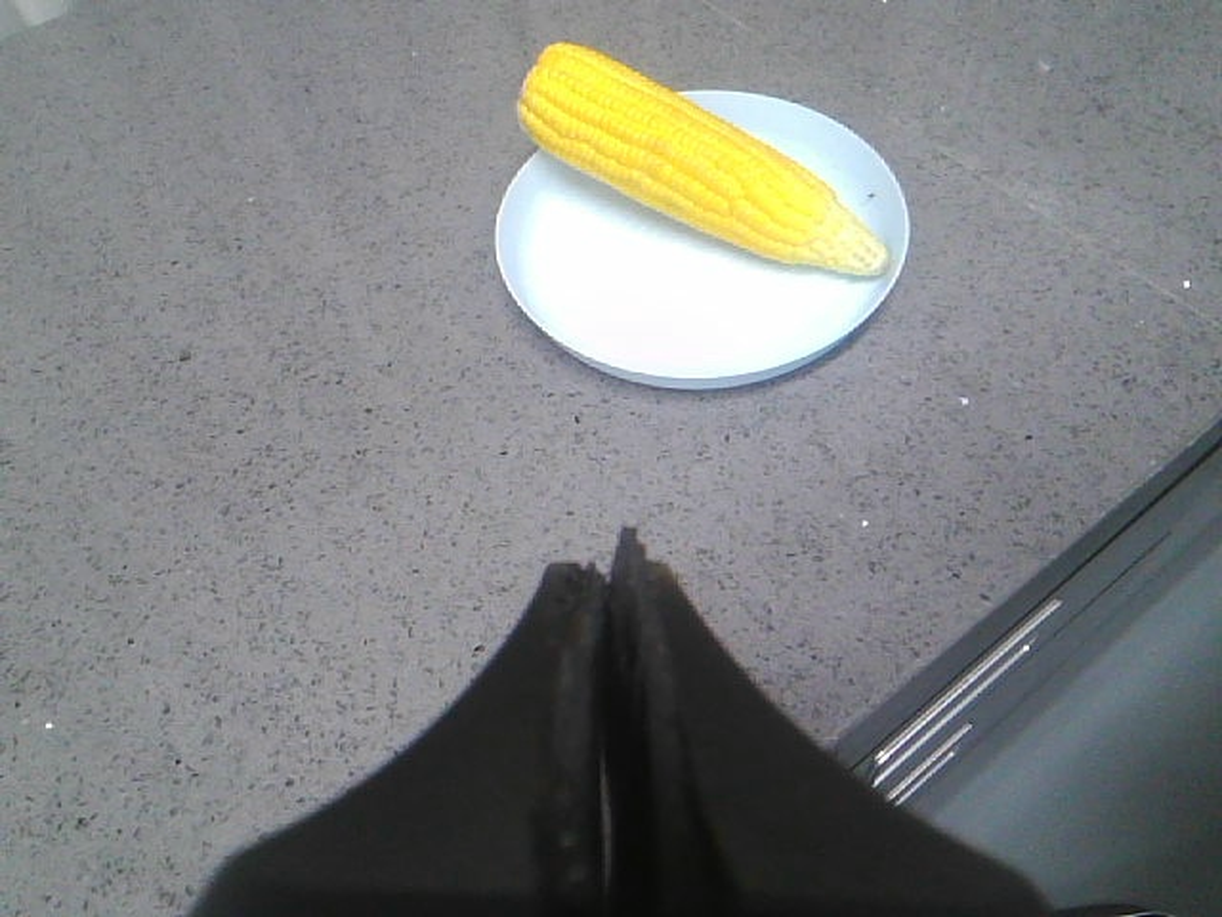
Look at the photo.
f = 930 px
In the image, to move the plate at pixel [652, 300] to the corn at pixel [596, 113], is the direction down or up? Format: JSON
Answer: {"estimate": "up"}
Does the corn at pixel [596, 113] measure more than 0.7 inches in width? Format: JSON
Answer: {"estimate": true}
